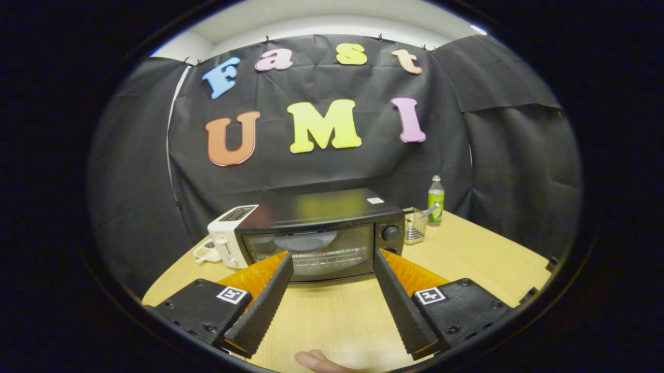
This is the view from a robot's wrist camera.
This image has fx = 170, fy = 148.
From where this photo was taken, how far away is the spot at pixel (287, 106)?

74.2 centimeters

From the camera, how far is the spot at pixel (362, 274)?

33.8 centimeters

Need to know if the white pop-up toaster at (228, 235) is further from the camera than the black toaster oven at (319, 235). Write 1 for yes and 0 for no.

1

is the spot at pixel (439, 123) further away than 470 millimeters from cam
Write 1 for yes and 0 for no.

1

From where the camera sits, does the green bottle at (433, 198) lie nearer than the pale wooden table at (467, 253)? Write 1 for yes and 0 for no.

0

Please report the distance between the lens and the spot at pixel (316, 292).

30.6 centimeters

